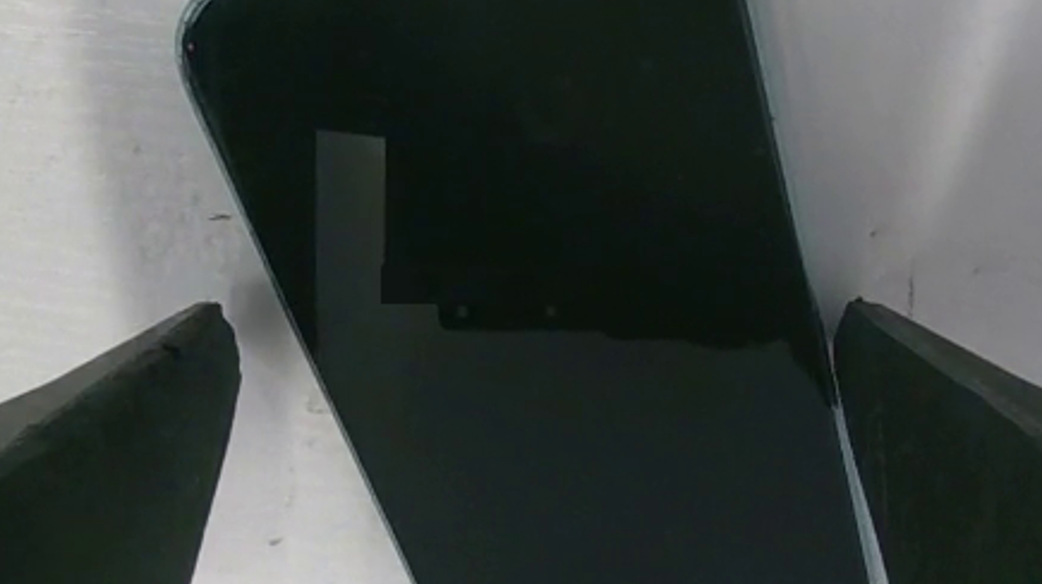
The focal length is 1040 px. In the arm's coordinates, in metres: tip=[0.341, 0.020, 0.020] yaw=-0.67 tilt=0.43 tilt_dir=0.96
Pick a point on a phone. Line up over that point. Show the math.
Phone: pixel (477, 80)
Going straight down, the gripper lands at: (537, 304)
Offset right in the image ≈ -0.008 m
Offset up in the image ≈ 0.036 m
Image right, in the arm's axes = (cos(yaw), sin(yaw)) = (cos(-0.67), sin(-0.67)) = (0.784, -0.621)
Image up, in the arm's axes = (-sin(yaw), cos(yaw)) = (0.621, 0.784)
Move = offset right × image right + offset up × image up = -0.008 × (0.784, -0.621) + 0.036 × (0.621, 0.784) = (0.016, 0.033) m
Target = tip + move = (0.341, 0.020) + (0.016, 0.033) = (0.357, 0.053) m
Length of the move = √(0.016² + 0.033²) = 0.037 m
Lined up before moving (within 0.02 m)? 0.037 ≥ 0.02, so no
